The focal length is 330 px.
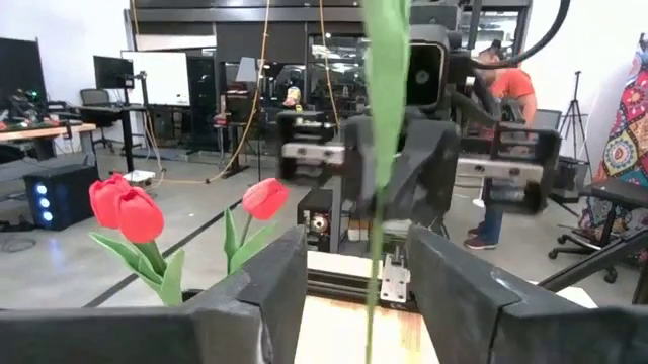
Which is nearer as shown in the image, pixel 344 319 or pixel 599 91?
pixel 344 319

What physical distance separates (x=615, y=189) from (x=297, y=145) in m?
3.151

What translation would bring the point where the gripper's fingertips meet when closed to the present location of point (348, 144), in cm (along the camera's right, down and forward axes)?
(0.4, -4.6, 10.6)

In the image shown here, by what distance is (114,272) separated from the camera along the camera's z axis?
226.1cm

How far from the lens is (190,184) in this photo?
4251 millimetres

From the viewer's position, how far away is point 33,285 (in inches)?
82.12

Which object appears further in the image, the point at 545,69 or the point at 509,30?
the point at 509,30

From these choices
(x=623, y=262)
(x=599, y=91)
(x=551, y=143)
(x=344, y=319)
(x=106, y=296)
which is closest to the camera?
(x=551, y=143)

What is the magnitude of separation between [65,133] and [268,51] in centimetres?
296.6

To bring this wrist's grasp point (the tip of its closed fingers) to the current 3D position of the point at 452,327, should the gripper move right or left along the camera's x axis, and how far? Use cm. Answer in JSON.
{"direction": "right", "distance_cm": 1.9}

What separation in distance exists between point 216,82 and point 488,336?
17.809ft

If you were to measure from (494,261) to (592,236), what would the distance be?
1030 mm

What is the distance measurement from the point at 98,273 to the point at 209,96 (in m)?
3.423

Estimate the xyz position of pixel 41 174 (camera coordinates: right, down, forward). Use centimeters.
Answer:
(-242.8, -9.0, 274.9)

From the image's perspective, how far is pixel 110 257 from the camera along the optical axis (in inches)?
96.55

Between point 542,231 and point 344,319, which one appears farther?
point 542,231

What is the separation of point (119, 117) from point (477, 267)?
14.439 feet

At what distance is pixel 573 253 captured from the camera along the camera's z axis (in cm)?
276.5

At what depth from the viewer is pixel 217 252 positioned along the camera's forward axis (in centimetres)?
261.3

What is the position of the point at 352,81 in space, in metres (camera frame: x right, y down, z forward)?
(0.381, -1.549, 4.891)

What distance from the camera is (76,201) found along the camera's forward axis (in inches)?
115.99

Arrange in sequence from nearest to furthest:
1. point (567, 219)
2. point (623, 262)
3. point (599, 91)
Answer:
1. point (623, 262)
2. point (567, 219)
3. point (599, 91)

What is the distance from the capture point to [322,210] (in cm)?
222.2

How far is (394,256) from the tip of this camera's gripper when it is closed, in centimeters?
73.2

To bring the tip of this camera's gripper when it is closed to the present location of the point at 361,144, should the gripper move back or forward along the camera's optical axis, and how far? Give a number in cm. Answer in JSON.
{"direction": "forward", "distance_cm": 9.3}

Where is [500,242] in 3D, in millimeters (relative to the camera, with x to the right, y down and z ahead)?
(1587, 524, 2985)

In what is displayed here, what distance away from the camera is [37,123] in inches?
114.96
